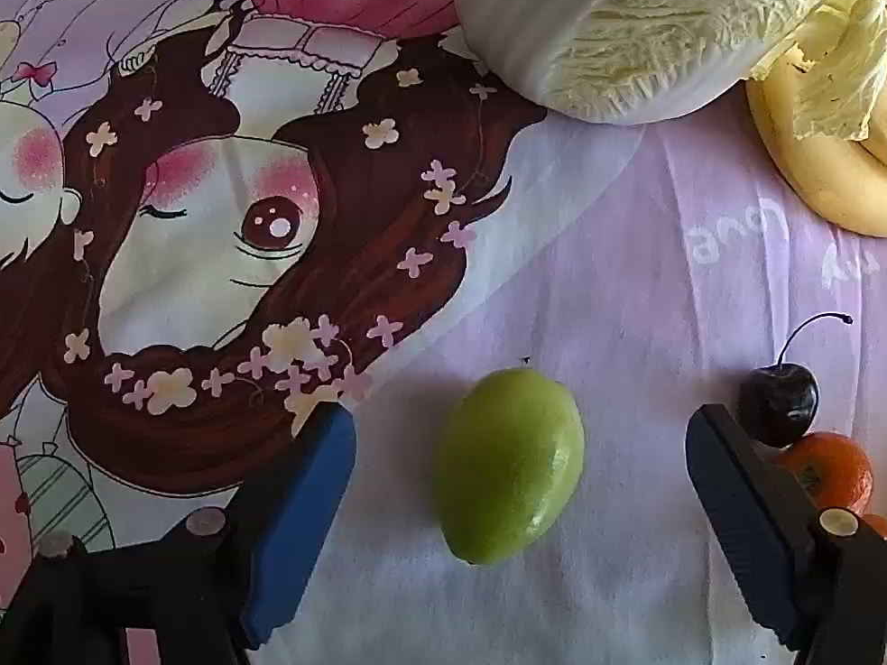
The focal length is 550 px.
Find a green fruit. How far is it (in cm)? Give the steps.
Location: (511, 469)
Edge pixels: (439, 428), (566, 505)
Size in the image = √((566 - 439)² + (505 - 428)²) = 149 px
Actual size ≈ 3.8 cm
Depth = focal length · actual size / size in the image = 550 · 3.8 / 149 = 14.0 cm
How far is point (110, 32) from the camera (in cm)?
17.3
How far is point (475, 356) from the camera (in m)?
0.165
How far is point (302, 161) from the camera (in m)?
0.176
